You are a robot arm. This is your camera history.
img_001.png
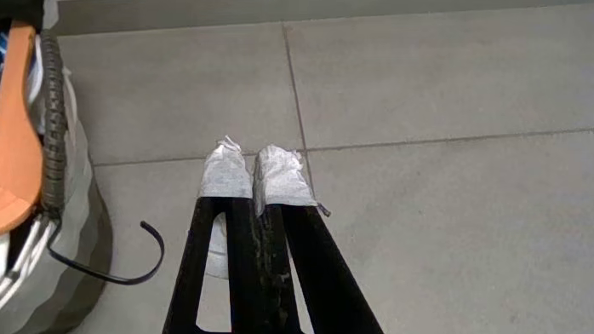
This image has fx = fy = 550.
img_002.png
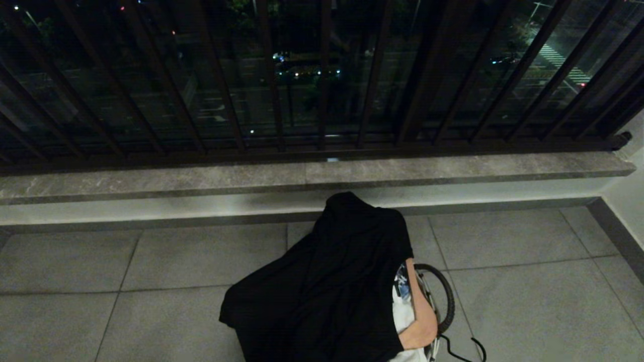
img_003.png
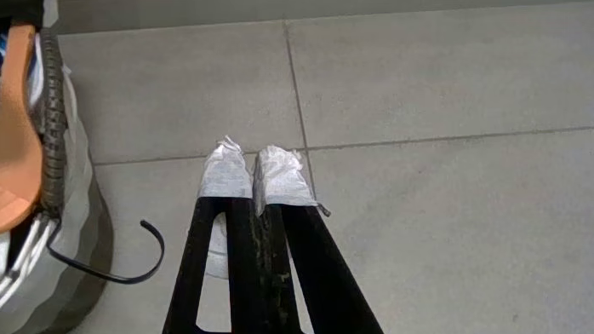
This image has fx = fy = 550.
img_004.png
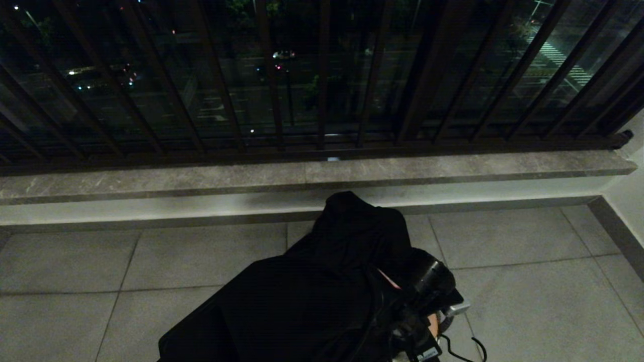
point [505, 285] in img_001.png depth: 748 mm
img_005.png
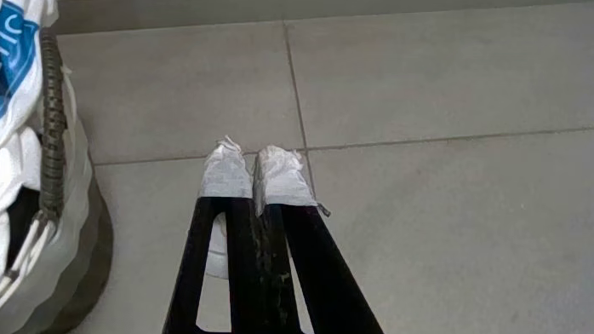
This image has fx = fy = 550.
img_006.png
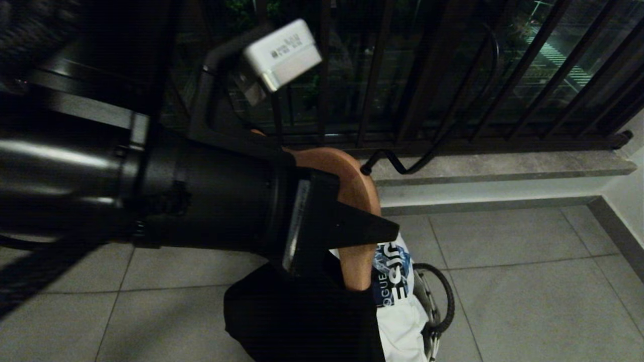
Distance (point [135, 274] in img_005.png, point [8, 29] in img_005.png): 378 mm
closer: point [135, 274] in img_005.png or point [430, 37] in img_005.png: point [135, 274] in img_005.png
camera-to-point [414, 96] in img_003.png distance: 856 mm
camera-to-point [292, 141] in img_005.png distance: 792 mm
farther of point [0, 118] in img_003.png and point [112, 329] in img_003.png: point [112, 329] in img_003.png
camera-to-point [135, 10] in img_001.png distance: 814 mm
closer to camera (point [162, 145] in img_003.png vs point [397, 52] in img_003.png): point [162, 145] in img_003.png
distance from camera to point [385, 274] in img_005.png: 731 mm
